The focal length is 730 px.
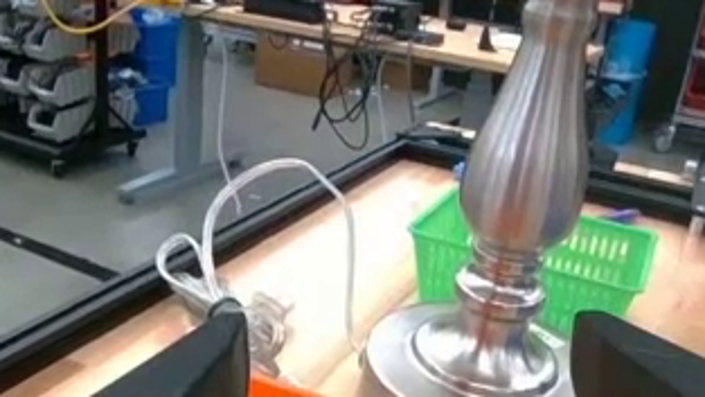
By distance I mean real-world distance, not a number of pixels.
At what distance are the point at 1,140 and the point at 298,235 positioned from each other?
2.61 metres

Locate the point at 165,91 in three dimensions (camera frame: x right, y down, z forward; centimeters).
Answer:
(-81.2, -46.2, 317.7)

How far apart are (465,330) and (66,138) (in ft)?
8.58

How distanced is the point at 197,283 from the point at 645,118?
3.67 m

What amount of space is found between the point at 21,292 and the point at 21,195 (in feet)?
2.21

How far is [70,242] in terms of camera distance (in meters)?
2.15

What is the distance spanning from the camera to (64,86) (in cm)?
262.9

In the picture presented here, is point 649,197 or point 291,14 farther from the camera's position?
point 291,14

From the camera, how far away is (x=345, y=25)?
6.944 ft

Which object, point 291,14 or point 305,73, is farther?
point 305,73

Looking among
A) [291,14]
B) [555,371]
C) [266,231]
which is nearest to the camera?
[555,371]

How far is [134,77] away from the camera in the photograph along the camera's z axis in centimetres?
295.6

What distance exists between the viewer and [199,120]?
280.0 centimetres

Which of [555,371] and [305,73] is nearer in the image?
[555,371]

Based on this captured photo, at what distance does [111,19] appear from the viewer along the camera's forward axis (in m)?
2.43

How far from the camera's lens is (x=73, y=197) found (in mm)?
2467

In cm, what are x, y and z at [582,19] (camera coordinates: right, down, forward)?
(9.8, -7.6, 31.4)

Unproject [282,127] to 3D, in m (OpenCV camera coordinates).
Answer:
(-0.313, -0.315, 3.276)

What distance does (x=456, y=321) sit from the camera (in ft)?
1.27

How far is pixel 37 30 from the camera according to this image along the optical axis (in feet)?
8.49

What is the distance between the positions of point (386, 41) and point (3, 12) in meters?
1.53

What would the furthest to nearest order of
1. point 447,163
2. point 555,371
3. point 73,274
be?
point 73,274 > point 447,163 > point 555,371

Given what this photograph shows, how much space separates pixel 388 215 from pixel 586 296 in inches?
9.63
